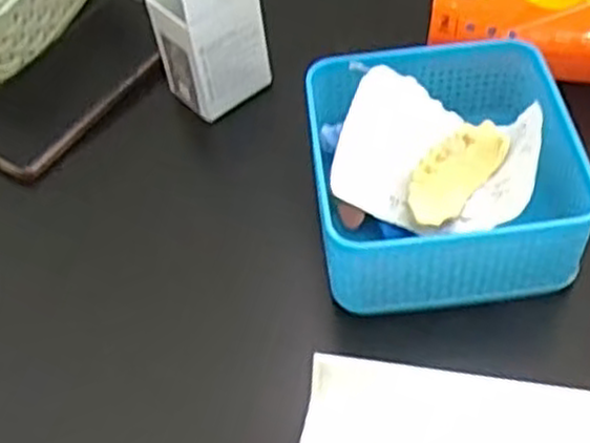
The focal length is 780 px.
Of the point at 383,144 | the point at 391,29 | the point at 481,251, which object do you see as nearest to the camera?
the point at 481,251

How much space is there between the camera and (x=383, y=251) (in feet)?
1.200

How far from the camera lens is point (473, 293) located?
39.4 cm

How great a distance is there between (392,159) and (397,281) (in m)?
0.069

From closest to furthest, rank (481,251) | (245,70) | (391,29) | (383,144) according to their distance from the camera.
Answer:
(481,251), (383,144), (245,70), (391,29)

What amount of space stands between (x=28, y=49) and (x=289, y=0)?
0.186 metres

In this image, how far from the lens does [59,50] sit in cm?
55.0

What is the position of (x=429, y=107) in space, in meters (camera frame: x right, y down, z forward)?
(0.074, -0.062, 0.421)

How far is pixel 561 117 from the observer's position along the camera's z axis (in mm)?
390

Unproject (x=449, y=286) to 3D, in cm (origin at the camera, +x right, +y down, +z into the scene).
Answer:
(7.7, 3.2, 38.6)

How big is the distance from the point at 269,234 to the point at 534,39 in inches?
9.06

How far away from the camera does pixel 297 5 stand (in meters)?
0.576

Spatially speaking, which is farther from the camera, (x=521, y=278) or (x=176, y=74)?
(x=176, y=74)

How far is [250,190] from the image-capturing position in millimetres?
552

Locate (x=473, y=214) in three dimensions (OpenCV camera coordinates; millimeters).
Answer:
(91, -4, 394)

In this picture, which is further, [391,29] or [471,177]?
[391,29]

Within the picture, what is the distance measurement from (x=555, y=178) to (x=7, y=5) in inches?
13.71

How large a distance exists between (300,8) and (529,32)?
0.189m

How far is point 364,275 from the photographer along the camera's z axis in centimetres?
37.5

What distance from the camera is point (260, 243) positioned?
57.0cm

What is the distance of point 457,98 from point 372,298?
0.439ft

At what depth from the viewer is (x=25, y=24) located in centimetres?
51.5
